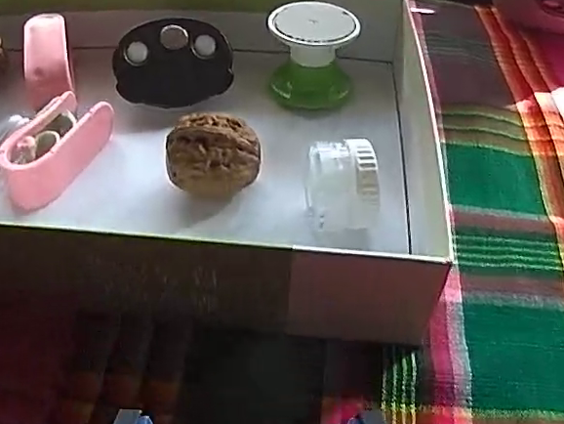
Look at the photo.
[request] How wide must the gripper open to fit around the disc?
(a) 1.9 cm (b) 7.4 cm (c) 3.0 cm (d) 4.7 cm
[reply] d
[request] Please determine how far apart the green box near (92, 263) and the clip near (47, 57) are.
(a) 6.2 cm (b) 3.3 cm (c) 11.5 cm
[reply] c
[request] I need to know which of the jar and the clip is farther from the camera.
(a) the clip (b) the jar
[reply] a
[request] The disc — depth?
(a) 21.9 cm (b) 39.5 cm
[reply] a
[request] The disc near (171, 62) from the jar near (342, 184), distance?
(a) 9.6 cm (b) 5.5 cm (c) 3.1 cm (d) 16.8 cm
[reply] a
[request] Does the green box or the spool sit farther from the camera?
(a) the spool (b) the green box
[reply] a
